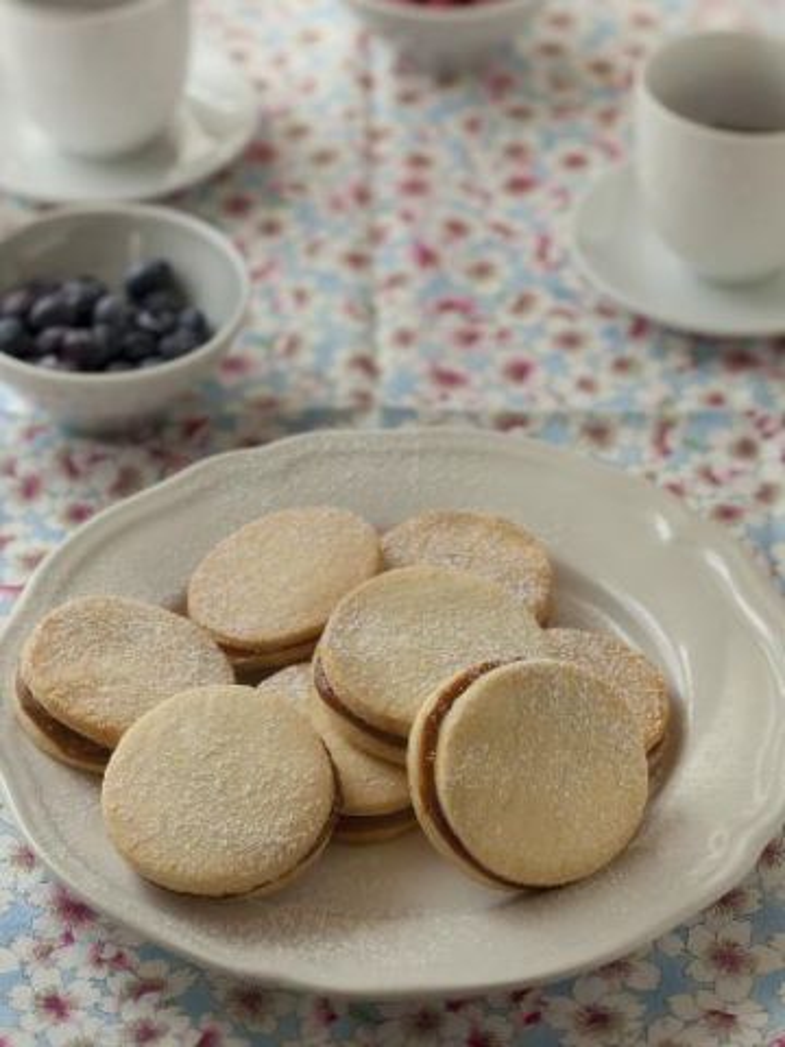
(1) Before the grasp: does the round shortbread cookie at (221, 792) fit within a 7.8 centimetres grip aperture?
Solution: Yes.
(2) How far is the sandwich cookie at (528, 773) to the round shortbread cookie at (221, 792)? Measure in centimeters.
Solution: 7.8 centimetres.
(3) For my lab report, what is the width of the sandwich cookie at (528, 773)? Measure in centimeters.
Solution: 6.0 centimetres.
(4) If I'm looking through this camera, how far away is the round shortbread cookie at (221, 792)? Measure in centimeters.
Solution: 59.9 centimetres.
